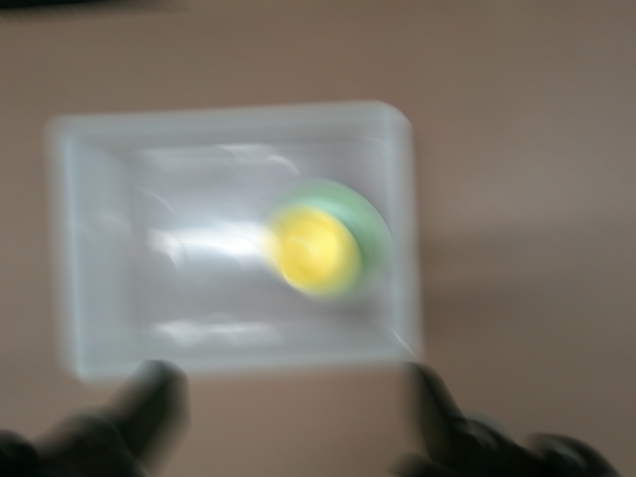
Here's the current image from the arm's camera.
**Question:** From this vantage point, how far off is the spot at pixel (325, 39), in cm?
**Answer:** 46.9 centimeters

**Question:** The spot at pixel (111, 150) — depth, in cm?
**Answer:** 43.2 centimeters

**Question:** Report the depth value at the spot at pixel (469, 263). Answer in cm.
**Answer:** 47.0 centimeters

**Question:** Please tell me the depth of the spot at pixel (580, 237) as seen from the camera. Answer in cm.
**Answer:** 47.3 centimeters

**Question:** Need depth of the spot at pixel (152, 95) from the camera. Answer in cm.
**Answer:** 46.3 centimeters

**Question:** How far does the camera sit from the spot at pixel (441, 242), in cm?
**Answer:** 46.9 centimeters

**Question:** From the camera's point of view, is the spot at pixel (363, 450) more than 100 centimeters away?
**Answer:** no

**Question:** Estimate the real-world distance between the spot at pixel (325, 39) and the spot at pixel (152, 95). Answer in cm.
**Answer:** 21.5 centimeters

